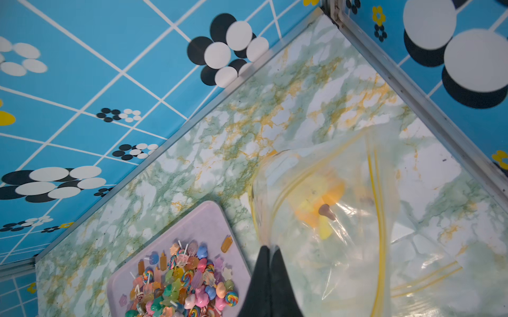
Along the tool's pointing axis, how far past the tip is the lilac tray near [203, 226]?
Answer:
Around 20.3 cm
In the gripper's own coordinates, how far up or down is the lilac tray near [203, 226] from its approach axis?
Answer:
Down 20.0 cm
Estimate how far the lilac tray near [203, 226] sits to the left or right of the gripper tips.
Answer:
Left 12.7 cm
